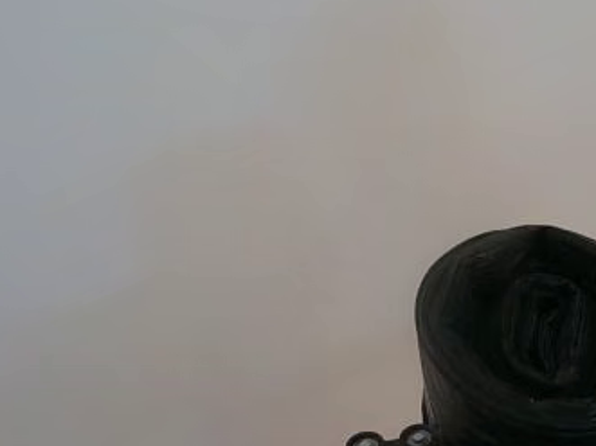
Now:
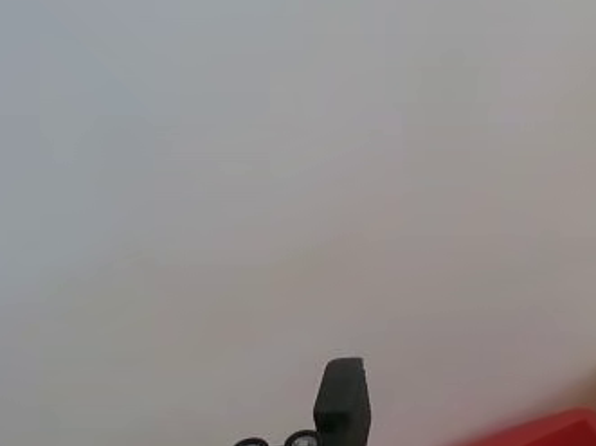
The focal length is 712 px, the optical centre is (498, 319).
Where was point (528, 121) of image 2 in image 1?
[239, 228]
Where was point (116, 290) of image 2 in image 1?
out of view
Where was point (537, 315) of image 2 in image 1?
[308, 441]
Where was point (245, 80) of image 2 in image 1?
out of view
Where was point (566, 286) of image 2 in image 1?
[341, 403]
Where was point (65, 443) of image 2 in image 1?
out of view
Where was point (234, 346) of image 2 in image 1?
out of view
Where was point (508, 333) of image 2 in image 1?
out of view
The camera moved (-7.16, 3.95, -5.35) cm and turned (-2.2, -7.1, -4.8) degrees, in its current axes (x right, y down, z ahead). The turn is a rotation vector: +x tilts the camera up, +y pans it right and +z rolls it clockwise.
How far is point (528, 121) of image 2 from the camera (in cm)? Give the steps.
In image 1: (239, 228)
Lens distortion: small
Without the rotation = (239, 228) rotated by (2.2, 7.1, 4.8) degrees = (343, 187)
Parallax in x = 343 − 528 = -185 px
Pixels from centre = 343 − 498 = -155 px
Depth = (focal length × move right − pixels from centre × move ahead) ÷ parallax = (712 × (-7.16) − (-155) × (-5.35)) ÷ (-185) = (-5097.92 − 829.25) ÷ (-185) = -5927.17 ÷ (-185) = 32.0 cm
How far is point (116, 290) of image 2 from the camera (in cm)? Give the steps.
In image 1: out of view, so can't triangulate
Depth ≈ 25.5 cm
